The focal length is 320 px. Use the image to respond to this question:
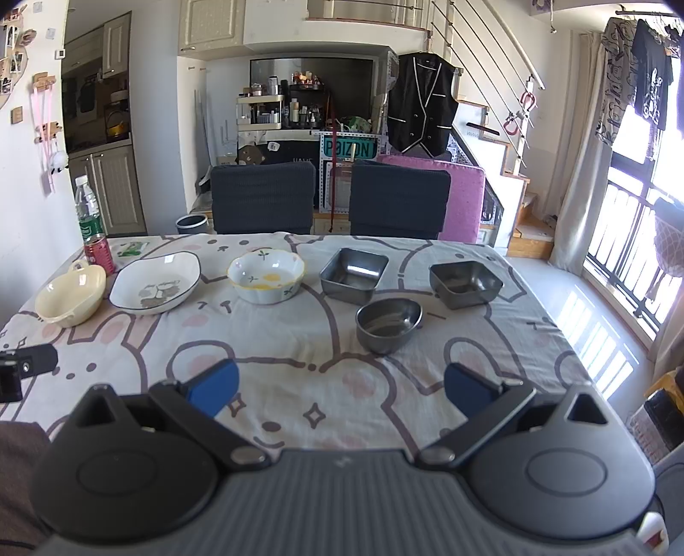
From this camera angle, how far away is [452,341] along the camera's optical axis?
0.50 m

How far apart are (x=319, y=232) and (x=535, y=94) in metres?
2.10

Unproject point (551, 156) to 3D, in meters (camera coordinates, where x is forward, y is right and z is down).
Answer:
(2.414, 2.051, -1.308)

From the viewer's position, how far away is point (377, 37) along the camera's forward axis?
156.7 centimetres

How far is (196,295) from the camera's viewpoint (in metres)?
0.57

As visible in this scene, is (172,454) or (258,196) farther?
(258,196)

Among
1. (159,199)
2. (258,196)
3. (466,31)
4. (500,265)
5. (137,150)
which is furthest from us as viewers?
(159,199)

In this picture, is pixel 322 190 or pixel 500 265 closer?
pixel 500 265

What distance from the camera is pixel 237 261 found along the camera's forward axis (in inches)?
24.00

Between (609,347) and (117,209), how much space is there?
13.279ft

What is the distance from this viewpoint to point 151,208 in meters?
2.21

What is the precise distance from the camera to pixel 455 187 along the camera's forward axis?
6.476ft

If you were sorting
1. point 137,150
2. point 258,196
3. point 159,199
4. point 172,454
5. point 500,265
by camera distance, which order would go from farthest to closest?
1. point 159,199
2. point 137,150
3. point 258,196
4. point 500,265
5. point 172,454

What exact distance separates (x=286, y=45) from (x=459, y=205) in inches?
65.16

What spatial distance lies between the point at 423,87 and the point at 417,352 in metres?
1.95

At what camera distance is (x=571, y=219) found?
2247 mm

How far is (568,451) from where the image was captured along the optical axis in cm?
4.8

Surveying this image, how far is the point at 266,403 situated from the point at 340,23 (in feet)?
7.12

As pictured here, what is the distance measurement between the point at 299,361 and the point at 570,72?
344.3cm

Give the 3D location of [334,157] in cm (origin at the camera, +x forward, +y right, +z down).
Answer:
(207.9, -5.7, -92.0)

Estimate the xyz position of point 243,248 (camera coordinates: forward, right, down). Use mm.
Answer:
(735, -237, -100)

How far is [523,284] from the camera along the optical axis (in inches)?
26.21

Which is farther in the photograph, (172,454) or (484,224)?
(484,224)
